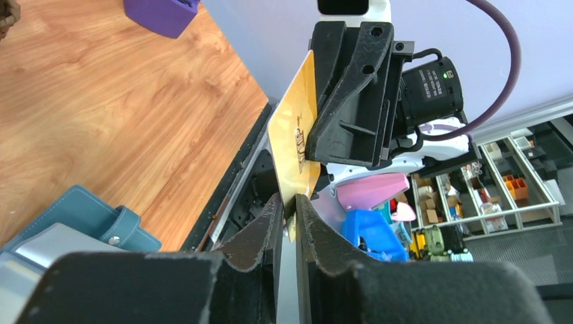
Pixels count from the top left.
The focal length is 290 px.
What's the range from the camera to the point at (369, 229)? A rough figure will do.
Answer: 87 cm.
How much more remote from the camera is the point at (365, 247) than the point at (136, 52)? A rough figure will do.
Answer: 45 cm.
closest to cam between the point at (68, 138) and the point at (243, 189)?
Answer: The point at (68, 138).
Estimate the distance between the camera and the point at (21, 129). A rough figure will do.
Answer: 28 cm.
Between the point at (68, 138) and the point at (365, 247), what's the distance? A rough figure will do.
Answer: 78 cm.
